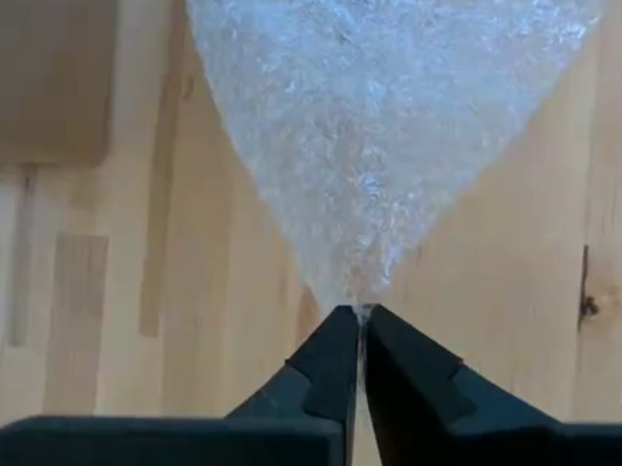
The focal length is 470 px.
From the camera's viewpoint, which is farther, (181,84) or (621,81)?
(181,84)

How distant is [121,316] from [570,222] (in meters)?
0.24

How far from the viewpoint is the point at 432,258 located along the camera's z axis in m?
0.22

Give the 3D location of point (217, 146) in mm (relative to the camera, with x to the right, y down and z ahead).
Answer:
(-52, -48, 258)

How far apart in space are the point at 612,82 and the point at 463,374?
0.19 m

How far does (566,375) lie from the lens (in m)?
0.20

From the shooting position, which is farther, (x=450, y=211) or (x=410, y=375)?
(x=450, y=211)

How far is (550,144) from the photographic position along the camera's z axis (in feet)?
0.69

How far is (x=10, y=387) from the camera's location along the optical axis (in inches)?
11.64

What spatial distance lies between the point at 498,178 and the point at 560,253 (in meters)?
0.04

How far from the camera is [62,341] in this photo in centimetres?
28.4

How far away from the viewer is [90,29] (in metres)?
0.28

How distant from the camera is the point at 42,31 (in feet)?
0.83

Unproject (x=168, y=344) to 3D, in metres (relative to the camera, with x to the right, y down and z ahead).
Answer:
(-0.081, 0.063, 0.261)

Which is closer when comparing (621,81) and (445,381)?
(445,381)

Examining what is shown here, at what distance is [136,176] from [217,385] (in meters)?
0.13

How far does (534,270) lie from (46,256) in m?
0.28

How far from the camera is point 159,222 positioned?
0.875 feet

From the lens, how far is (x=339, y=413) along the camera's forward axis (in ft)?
0.20

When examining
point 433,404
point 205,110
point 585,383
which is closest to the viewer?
point 433,404

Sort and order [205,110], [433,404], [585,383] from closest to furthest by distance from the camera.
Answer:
[433,404] → [585,383] → [205,110]

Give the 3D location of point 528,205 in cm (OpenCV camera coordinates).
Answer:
(9.7, -1.2, 21.0)

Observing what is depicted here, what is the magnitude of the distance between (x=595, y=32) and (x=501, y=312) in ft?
0.42
